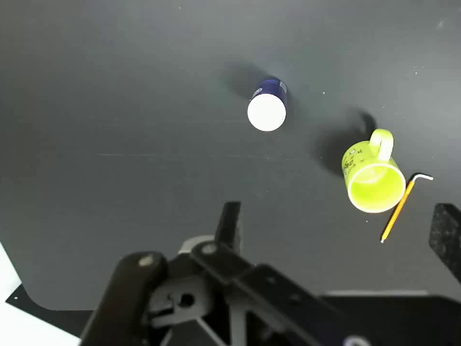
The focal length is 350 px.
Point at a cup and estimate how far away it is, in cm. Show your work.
Location: (374, 177)
Edge pixels: (363, 141), (383, 211)
Size in pixels = √((383 − 363)² + (211 − 141)²) = 73 px
Actual size ≈ 12.1 cm
Depth = focal length × actual size / size in pixels = 350 × 12.1 / 73 = 58.0 cm
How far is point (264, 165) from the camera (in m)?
0.641
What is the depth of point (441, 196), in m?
0.649
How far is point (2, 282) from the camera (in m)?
1.097
